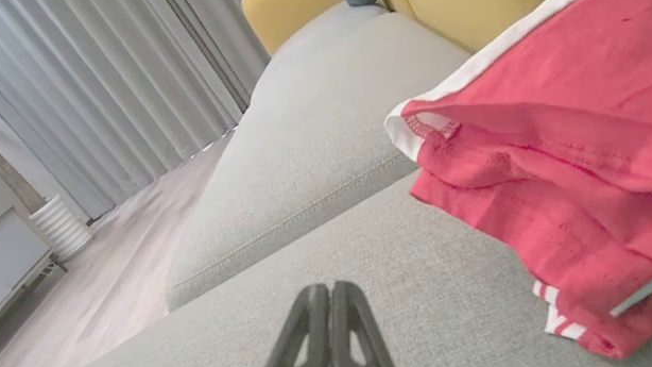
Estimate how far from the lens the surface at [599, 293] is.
17 centimeters
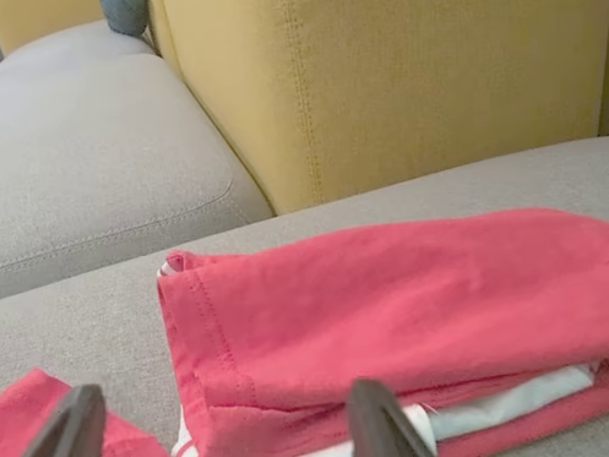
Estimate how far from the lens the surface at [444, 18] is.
55 centimeters
